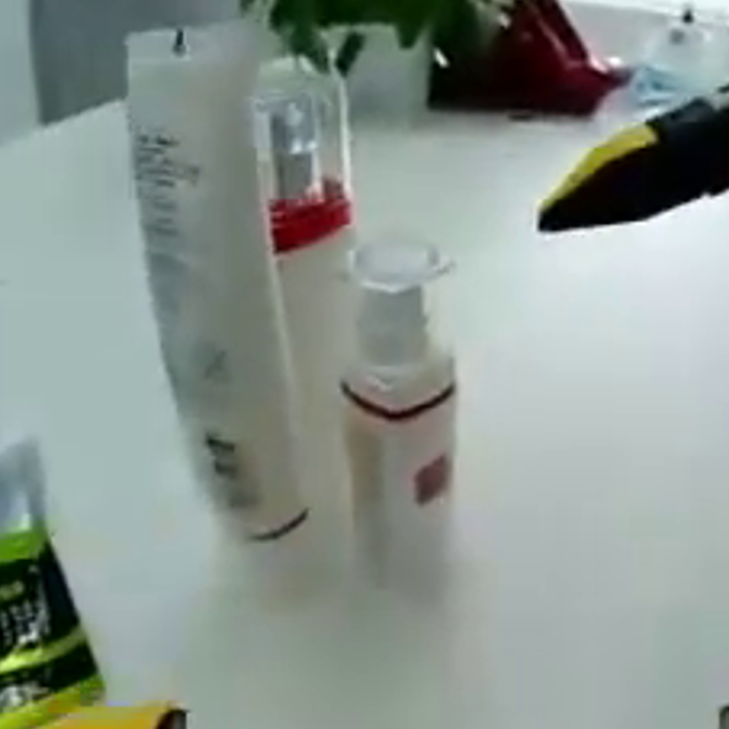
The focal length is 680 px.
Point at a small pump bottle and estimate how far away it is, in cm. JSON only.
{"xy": [399, 374], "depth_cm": 19.0}
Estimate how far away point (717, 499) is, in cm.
28.6
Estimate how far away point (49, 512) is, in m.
0.263
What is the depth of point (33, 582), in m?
0.228
